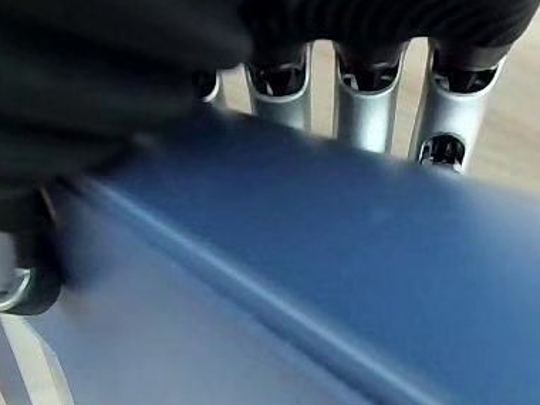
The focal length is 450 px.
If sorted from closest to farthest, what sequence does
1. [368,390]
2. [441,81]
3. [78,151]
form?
1. [368,390]
2. [78,151]
3. [441,81]

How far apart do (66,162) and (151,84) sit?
0.71 inches

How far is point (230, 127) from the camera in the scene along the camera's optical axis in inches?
3.60

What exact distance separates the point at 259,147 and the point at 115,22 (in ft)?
0.110

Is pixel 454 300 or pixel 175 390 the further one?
pixel 175 390

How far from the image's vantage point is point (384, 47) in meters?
0.090

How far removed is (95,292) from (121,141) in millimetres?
29

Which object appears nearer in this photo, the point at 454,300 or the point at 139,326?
the point at 454,300

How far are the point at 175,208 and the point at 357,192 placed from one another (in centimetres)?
2.8

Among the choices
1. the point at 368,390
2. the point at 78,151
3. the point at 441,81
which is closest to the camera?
the point at 368,390

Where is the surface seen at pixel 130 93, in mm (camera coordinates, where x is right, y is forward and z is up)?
(-20, 65, 15)

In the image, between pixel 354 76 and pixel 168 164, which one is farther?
pixel 354 76

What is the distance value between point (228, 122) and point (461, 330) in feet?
0.206

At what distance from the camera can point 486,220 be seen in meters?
0.064

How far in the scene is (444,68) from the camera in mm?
106

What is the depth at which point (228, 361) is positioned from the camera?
2.31 inches

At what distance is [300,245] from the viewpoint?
0.058m

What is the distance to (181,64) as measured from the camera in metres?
0.068

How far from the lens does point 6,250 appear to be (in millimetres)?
79

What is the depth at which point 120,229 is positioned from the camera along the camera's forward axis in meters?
0.067

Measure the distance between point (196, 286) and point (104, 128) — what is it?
0.029 meters

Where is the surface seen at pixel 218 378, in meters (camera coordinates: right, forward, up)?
(-0.008, 0.062, -0.026)

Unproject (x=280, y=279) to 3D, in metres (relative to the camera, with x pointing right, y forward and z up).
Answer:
(0.001, 0.052, -0.009)
